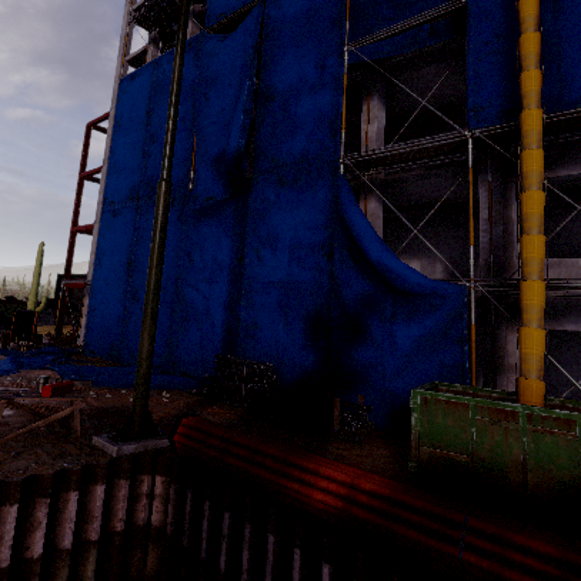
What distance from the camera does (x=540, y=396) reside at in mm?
9468

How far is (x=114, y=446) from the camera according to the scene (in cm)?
929

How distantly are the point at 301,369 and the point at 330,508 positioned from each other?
792cm

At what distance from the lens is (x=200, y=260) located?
61.3 feet

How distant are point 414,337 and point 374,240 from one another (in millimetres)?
2794

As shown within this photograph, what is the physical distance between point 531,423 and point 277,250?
948 cm

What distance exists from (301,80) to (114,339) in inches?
591

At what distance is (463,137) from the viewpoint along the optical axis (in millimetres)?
12164

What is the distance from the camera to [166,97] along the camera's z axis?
21631mm

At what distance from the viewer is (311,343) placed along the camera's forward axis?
48.5 feet

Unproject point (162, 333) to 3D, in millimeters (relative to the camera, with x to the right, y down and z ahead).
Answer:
(-5633, 1792, 19938)

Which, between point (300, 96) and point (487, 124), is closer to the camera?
point (487, 124)

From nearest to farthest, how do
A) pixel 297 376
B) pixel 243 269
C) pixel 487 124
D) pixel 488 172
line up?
pixel 487 124, pixel 488 172, pixel 297 376, pixel 243 269

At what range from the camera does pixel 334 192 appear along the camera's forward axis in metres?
14.6

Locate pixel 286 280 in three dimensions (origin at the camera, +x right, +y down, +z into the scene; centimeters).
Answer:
(-18, -40, 1566)

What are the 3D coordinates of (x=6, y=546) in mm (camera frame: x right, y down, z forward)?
(-4438, 3923, 7387)

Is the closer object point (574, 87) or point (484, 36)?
point (574, 87)

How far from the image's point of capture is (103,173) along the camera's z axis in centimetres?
2886

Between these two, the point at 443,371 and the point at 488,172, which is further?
the point at 488,172

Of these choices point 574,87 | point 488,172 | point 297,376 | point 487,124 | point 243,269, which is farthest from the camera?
point 243,269

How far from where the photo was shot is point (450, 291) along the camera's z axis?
39.4 feet

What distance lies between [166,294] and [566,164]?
15.3 meters

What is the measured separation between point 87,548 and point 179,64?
10228mm
